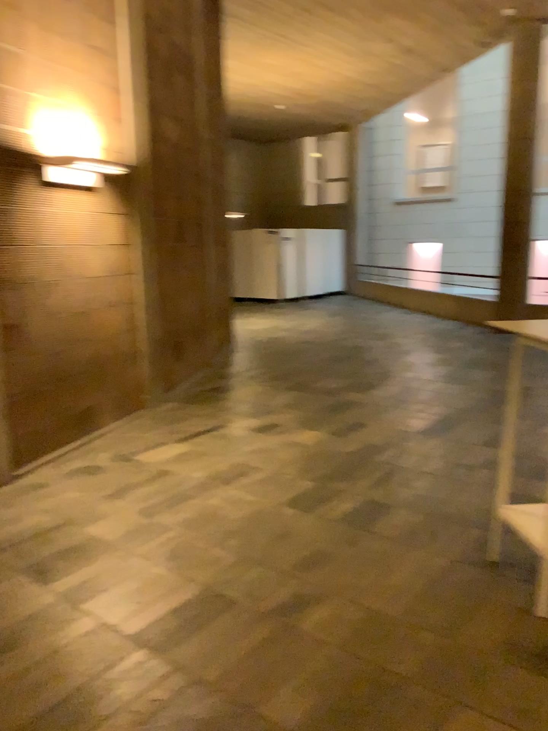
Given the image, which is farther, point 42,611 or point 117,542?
point 117,542

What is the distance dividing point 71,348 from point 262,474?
175cm

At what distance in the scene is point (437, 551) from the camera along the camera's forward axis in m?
3.08

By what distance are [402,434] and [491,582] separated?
2.13 meters

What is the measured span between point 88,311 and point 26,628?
2.71 metres

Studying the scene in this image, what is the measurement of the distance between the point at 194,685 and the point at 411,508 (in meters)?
1.79

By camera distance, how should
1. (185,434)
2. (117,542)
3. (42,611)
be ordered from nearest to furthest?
(42,611), (117,542), (185,434)

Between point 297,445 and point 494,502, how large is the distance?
1686 millimetres

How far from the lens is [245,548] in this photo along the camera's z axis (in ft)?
10.3

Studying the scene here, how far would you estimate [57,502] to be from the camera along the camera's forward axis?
3.75m

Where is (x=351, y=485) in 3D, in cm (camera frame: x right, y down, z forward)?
(49, 78, 392)

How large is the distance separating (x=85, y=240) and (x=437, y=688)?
152 inches

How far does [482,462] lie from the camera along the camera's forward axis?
4289 millimetres

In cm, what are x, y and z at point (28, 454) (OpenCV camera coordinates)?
(-173, 64, 428)

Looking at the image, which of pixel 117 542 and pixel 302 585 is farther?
pixel 117 542

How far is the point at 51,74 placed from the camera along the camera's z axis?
13.9ft

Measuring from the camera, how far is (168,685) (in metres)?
2.18

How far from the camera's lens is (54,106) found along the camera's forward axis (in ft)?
14.0

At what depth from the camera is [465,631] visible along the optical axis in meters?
2.44

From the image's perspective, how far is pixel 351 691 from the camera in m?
2.14

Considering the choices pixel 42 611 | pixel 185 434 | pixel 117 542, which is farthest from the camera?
pixel 185 434

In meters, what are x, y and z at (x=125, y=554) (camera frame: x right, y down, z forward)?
(-0.76, 0.97, 3.11)
